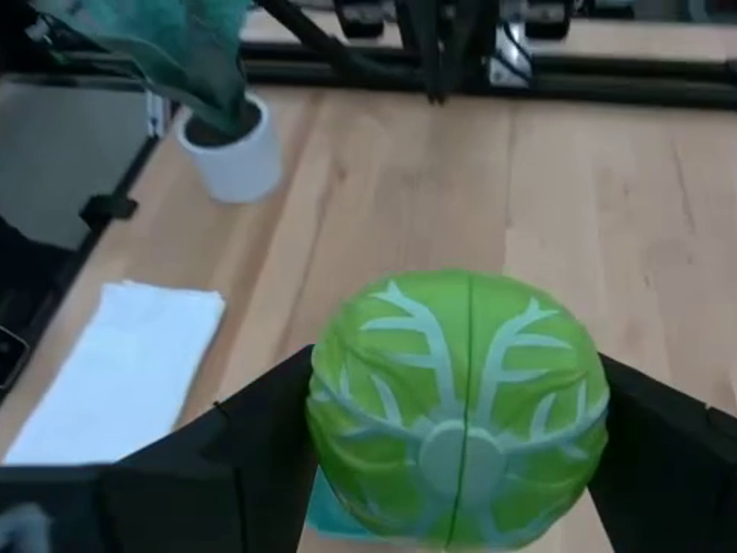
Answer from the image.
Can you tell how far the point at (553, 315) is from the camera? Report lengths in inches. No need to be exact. 3 in
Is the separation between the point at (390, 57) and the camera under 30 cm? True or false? False
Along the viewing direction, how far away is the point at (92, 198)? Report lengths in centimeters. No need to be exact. 58 cm
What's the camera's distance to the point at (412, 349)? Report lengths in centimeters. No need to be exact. 8 cm
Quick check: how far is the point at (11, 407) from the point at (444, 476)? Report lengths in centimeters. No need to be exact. 50 cm
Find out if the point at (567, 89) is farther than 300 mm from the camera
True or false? True
